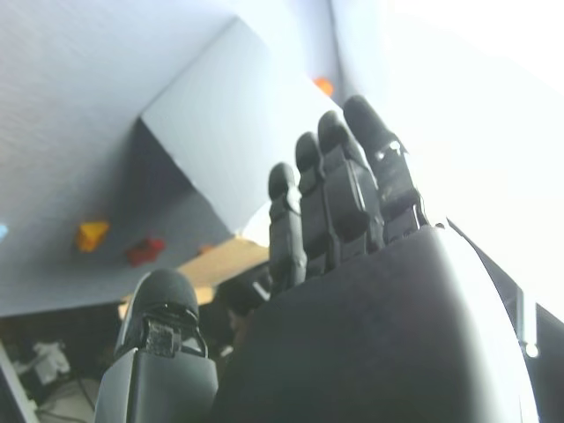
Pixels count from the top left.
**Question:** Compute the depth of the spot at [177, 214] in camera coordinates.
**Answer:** The camera is 481 millimetres from the spot at [177, 214].

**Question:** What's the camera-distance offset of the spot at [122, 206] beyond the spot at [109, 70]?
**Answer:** Approximately 139 millimetres.

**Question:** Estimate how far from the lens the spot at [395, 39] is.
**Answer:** Depth: 332 millimetres.

